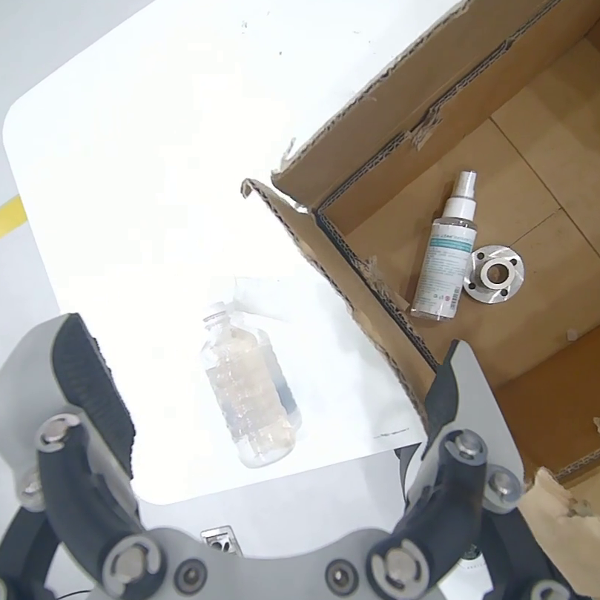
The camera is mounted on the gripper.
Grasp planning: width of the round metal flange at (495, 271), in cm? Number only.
4.8
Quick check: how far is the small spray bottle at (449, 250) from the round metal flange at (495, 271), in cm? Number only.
6.0
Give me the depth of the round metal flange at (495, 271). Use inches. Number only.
13.2
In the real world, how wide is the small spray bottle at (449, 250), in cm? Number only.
3.9
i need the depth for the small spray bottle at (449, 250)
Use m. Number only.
0.319
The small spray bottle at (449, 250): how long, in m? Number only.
0.141
